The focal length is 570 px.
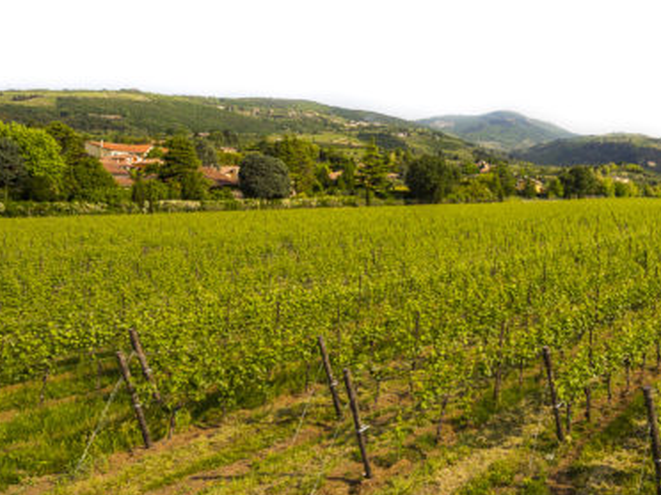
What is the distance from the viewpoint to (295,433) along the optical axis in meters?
13.4

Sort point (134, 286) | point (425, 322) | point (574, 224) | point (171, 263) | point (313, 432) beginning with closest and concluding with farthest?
point (313, 432)
point (425, 322)
point (134, 286)
point (171, 263)
point (574, 224)

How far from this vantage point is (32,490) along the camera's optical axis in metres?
13.3

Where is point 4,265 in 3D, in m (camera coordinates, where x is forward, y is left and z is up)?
(36.56, 13.79, -0.62)

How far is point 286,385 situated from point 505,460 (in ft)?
22.8

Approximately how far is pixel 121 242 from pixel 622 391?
128 feet

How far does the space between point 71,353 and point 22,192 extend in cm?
8247

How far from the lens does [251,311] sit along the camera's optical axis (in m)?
20.5

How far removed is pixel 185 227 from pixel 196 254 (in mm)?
18513

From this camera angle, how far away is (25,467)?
14.1 meters

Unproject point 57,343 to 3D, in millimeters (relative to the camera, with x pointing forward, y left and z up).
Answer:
(17822, 5637, -2226)

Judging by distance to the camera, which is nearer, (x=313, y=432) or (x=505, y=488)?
(x=505, y=488)

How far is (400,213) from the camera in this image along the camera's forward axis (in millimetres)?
66307

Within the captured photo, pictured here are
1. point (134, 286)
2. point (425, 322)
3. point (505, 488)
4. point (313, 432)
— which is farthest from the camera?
point (134, 286)

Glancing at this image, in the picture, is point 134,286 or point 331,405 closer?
point 331,405

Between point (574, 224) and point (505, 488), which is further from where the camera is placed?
point (574, 224)

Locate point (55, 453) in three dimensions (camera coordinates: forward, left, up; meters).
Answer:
(14.40, 4.50, -3.91)

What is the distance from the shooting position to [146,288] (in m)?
27.4

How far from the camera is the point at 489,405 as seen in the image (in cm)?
1287

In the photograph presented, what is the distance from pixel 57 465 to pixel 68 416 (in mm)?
2245

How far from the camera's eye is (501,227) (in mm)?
44789

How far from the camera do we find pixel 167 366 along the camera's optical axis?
1610cm

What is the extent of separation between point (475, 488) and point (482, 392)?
4.16 m
